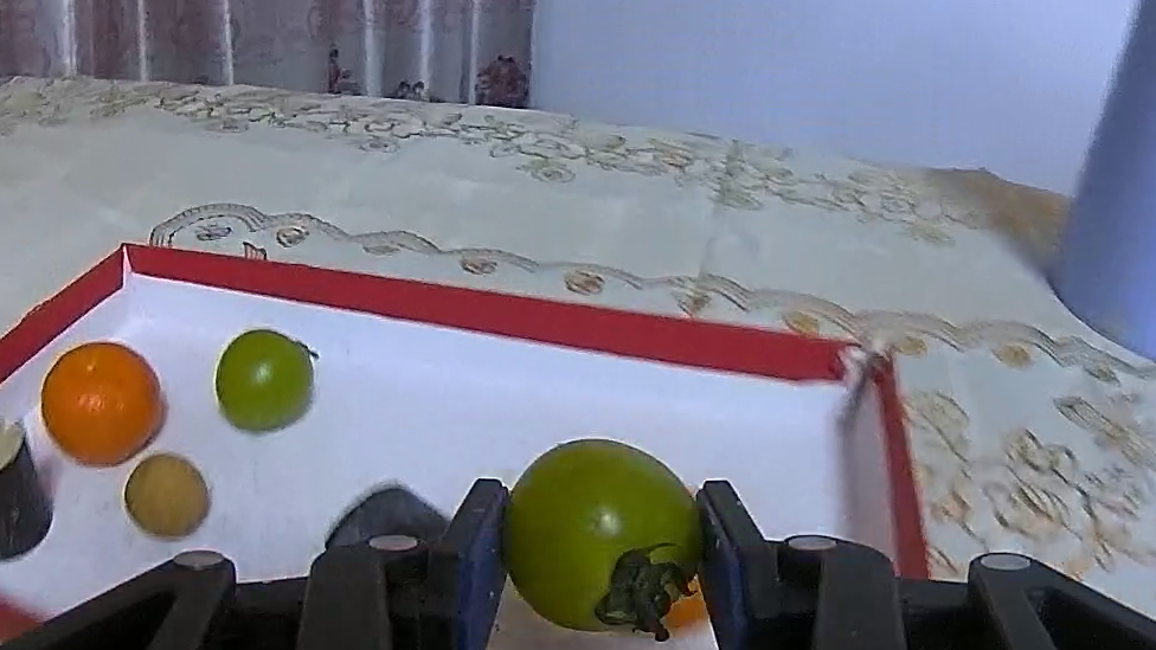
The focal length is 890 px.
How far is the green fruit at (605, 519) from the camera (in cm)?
13.2
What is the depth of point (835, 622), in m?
0.08
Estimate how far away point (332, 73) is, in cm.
114.5
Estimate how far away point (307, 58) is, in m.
1.05
